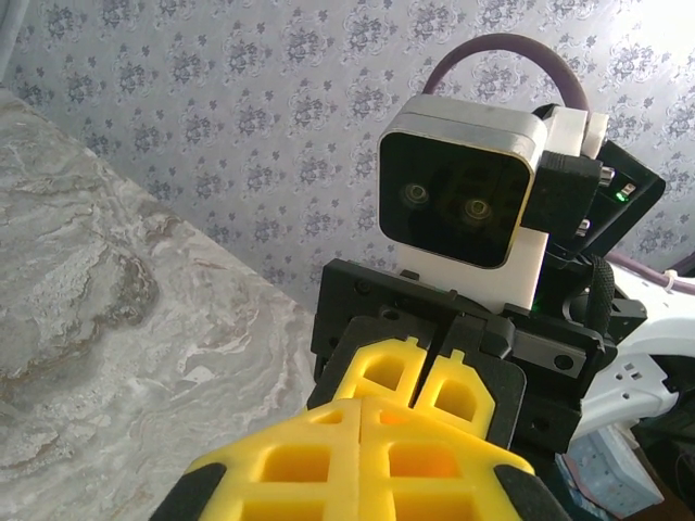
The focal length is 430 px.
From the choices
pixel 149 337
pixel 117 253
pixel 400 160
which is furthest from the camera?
pixel 117 253

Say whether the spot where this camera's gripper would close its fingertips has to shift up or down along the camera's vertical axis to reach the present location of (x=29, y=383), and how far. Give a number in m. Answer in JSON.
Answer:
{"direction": "down", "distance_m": 0.064}

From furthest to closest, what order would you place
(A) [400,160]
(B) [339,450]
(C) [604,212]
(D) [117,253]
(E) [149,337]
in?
(D) [117,253] > (E) [149,337] > (C) [604,212] > (A) [400,160] > (B) [339,450]

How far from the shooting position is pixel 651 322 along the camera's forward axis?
29.3cm

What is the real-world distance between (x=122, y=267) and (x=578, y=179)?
1.641ft

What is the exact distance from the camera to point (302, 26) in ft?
1.870

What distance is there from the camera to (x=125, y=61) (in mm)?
614

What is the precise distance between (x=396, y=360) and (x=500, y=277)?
0.048m

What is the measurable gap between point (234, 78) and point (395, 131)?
57.2 cm

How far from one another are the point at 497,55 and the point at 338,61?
0.699 feet

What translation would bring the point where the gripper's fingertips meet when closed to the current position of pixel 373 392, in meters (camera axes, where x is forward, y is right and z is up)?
(0.021, 0.004, 0.000)

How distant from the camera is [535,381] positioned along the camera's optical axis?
14.9 centimetres

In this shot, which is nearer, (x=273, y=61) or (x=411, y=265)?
(x=411, y=265)

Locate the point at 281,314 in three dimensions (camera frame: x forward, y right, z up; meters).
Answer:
(0.626, -0.104, -0.078)

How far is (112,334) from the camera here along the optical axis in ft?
1.377

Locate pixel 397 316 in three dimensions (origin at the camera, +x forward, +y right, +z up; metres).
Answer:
(0.143, 0.015, -0.018)

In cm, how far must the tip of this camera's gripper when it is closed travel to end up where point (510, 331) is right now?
6.5

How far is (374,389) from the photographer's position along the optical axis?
0.375ft

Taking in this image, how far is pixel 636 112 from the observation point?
57.1 cm

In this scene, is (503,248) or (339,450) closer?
(339,450)

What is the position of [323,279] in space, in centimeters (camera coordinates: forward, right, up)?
(15.8, -1.1, -0.7)

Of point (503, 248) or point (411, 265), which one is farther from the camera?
point (411, 265)

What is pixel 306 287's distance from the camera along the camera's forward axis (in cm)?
74.1

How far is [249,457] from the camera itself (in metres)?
0.065

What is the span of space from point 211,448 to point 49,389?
14.8 cm

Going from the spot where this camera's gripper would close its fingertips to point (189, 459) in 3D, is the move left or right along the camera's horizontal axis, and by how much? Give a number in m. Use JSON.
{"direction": "left", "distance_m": 0.149}

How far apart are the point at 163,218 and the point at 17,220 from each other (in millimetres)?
180
